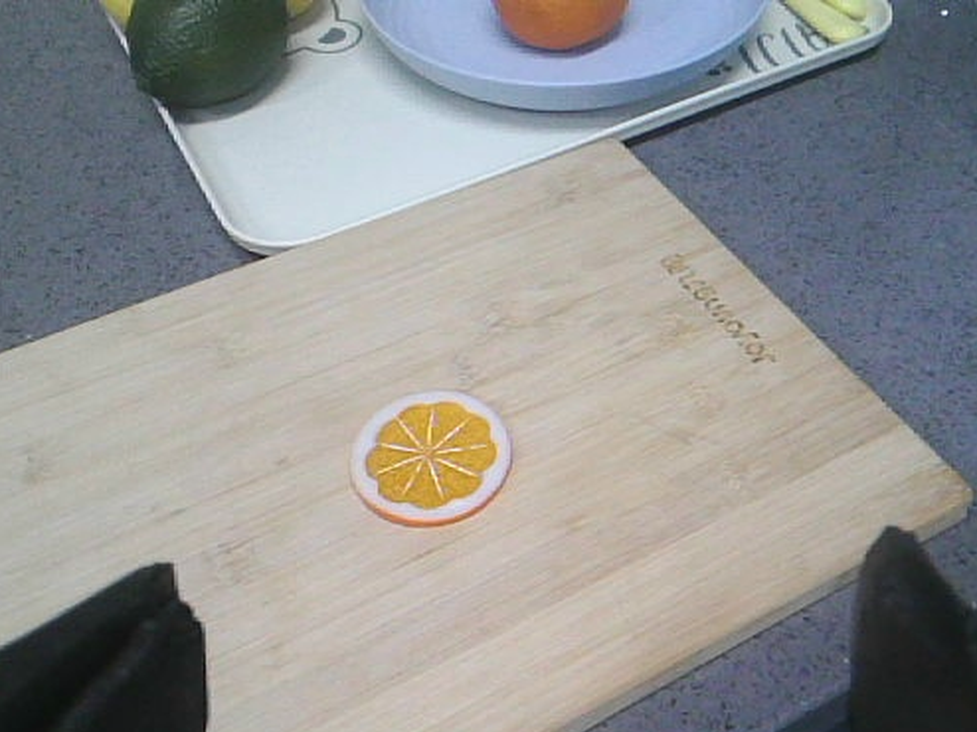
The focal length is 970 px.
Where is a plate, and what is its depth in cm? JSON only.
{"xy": [455, 40], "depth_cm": 54.5}
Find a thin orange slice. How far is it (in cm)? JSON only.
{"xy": [434, 450], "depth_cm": 34.8}
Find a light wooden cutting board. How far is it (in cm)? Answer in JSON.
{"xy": [710, 473], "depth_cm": 34.4}
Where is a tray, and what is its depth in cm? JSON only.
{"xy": [349, 139], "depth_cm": 49.0}
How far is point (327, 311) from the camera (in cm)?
39.7
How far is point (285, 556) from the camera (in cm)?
32.5
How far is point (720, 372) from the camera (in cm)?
37.2
